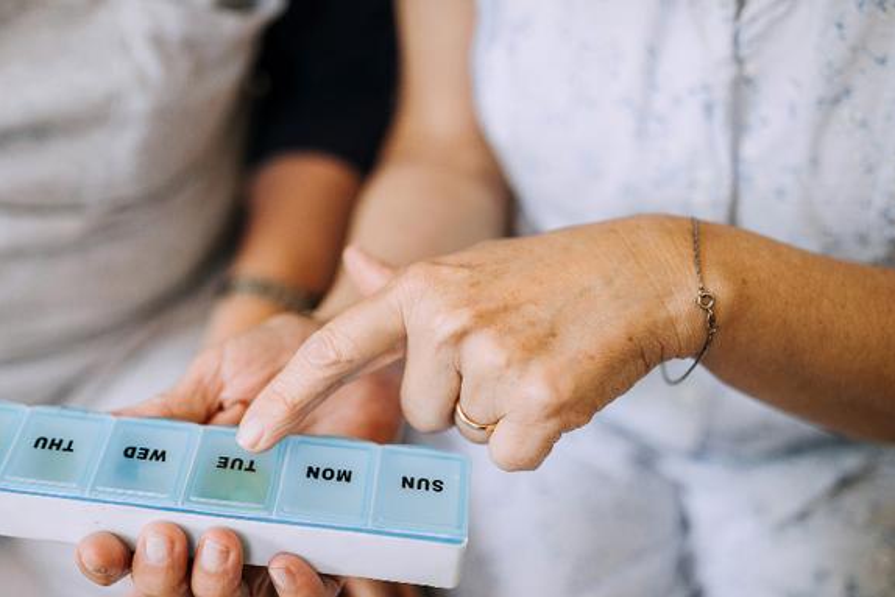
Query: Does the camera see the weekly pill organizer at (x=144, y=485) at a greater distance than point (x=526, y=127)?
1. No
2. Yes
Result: 1
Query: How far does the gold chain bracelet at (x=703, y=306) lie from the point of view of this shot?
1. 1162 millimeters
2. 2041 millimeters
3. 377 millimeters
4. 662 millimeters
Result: 3
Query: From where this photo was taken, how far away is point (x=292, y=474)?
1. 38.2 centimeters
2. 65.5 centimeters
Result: 1
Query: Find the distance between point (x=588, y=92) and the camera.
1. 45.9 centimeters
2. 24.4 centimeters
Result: 1
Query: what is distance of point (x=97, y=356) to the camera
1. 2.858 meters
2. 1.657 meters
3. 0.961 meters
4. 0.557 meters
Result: 4
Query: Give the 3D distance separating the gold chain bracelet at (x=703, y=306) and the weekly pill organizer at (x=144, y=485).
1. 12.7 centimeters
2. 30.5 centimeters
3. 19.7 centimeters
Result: 3
